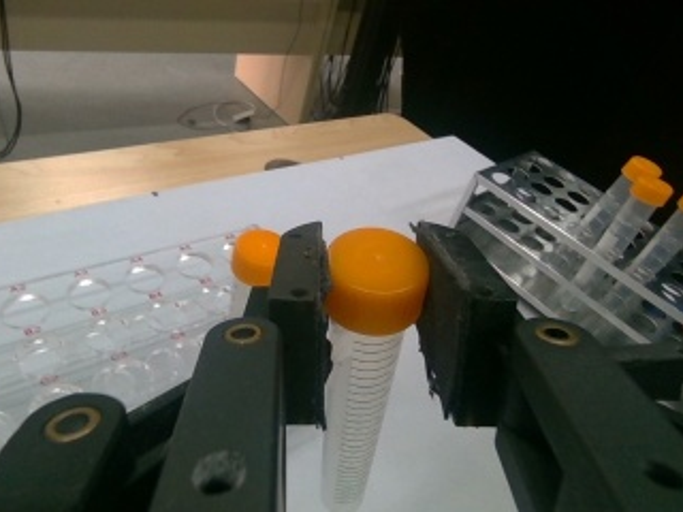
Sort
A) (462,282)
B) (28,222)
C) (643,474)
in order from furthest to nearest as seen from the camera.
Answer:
(28,222), (462,282), (643,474)

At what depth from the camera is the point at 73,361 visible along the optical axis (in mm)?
166

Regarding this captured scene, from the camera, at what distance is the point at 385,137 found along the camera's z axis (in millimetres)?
591

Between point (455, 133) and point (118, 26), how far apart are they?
101.5cm

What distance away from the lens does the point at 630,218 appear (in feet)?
1.018

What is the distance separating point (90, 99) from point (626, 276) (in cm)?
193.7

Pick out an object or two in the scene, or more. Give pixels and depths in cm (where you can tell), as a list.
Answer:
- clear rack (30, 353)
- tube (366, 353): 10.3 cm

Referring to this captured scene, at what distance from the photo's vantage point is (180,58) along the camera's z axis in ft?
7.342

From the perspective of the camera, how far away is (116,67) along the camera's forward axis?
1990 mm

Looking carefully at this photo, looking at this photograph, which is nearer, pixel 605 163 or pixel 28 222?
pixel 28 222

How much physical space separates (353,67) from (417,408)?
139.0 cm

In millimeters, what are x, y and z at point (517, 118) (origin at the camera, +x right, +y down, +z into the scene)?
(442, -348, 1184)

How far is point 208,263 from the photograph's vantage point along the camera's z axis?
222 mm

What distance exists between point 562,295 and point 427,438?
0.568 ft

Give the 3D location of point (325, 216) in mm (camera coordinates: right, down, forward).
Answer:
(-14, -34, 398)

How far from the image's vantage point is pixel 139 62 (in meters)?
2.092

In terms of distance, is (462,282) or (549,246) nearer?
(462,282)

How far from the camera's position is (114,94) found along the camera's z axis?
71.03 inches
